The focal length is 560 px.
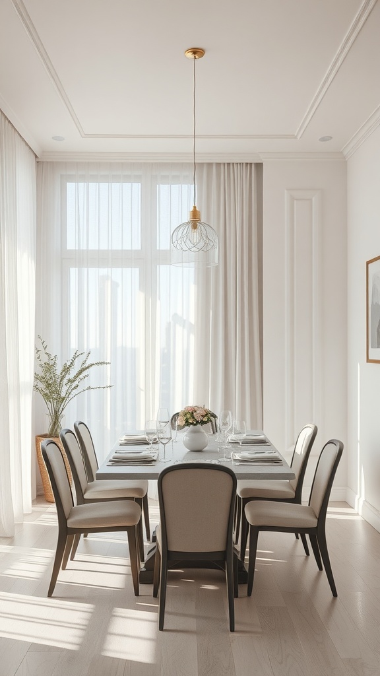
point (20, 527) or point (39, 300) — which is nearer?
point (20, 527)

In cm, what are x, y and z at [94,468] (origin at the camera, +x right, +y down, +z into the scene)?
(-69, 94, 405)

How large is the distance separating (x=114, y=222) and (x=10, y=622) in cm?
362

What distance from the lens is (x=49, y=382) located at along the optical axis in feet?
16.4

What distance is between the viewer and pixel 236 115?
441 centimetres

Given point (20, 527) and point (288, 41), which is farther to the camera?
point (20, 527)

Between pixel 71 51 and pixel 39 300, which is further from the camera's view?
pixel 39 300

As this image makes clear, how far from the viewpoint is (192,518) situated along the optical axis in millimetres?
2756

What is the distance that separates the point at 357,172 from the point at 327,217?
0.48 metres

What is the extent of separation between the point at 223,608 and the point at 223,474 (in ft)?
2.68

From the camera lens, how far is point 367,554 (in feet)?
12.5

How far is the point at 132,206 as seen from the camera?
541cm

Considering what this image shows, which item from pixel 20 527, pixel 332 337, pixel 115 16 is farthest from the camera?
pixel 332 337

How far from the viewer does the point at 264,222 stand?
5.24m

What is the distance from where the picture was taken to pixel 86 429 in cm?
401

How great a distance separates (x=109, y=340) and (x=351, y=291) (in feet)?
7.54

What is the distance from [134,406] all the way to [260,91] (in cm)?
294

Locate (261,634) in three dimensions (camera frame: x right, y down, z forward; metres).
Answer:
(0.34, 1.42, 2.71)

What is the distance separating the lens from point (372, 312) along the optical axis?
14.8ft

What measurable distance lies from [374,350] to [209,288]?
1.67 meters

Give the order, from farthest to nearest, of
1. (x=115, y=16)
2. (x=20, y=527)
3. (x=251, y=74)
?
(x=20, y=527) → (x=251, y=74) → (x=115, y=16)

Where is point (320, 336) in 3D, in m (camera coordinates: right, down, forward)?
(1.21, -0.02, 5.22)

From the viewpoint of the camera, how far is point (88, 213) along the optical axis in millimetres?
5395
